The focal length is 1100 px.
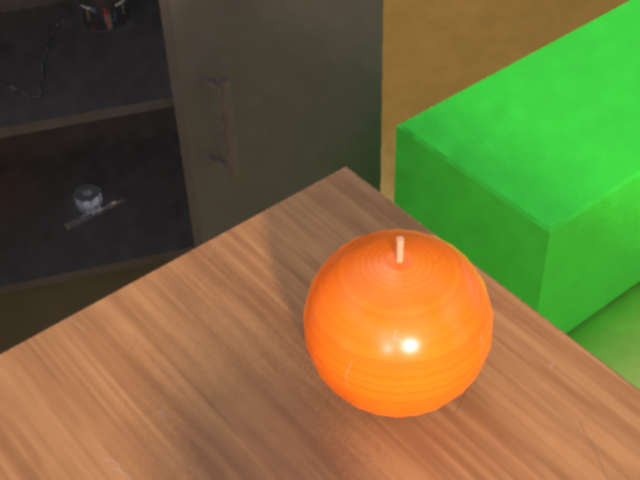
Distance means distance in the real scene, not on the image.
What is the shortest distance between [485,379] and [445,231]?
1.00 m

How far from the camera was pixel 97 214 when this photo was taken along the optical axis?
159.1 centimetres

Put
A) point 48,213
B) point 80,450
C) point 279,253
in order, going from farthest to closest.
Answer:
point 48,213 > point 279,253 > point 80,450

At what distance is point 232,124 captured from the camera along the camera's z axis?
3.630 feet

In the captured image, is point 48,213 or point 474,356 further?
point 48,213

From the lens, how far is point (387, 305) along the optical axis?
1.209 ft

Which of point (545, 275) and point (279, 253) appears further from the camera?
point (545, 275)

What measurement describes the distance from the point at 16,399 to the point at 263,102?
815mm

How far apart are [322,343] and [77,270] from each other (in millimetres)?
1182

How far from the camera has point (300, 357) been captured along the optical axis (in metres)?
0.43

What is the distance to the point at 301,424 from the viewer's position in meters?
0.41

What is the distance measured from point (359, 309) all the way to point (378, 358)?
0.058 ft

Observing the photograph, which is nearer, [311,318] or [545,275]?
[311,318]

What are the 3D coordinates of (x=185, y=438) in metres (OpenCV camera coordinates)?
(-0.050, 0.073, 0.404)

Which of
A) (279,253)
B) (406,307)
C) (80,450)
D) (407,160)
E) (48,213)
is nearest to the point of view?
(406,307)

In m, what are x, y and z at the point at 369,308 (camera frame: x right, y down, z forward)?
(0.017, 0.023, 0.369)

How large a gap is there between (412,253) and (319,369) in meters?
0.05

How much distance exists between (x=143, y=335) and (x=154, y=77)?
994 mm

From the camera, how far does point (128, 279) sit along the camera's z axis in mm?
1519

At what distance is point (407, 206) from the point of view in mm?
1457

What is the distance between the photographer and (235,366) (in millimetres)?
428

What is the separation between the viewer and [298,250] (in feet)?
1.56

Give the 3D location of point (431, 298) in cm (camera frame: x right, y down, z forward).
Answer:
(3.8, 2.0, 37.0)
